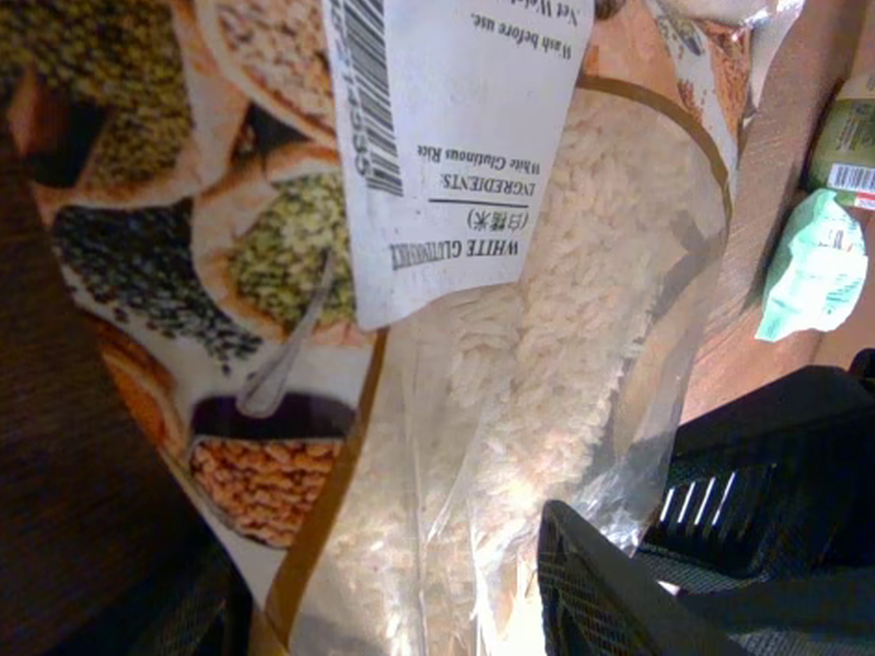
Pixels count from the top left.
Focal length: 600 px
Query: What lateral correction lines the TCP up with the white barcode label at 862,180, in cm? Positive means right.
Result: +23.8
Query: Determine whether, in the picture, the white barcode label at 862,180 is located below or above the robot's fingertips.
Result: above
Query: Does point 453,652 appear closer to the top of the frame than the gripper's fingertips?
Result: no
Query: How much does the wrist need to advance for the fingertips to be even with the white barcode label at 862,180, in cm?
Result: 23.2
